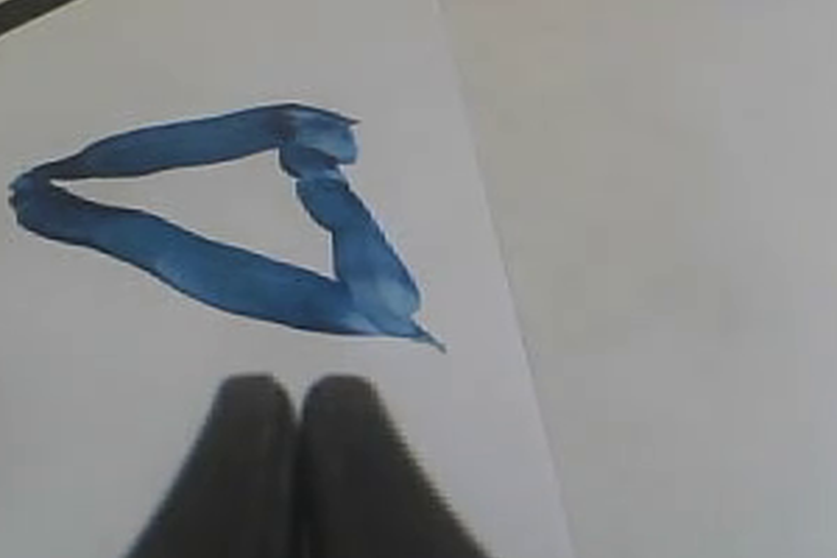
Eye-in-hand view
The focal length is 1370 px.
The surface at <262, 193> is zero inches above the table.
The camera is ten inches above the table.
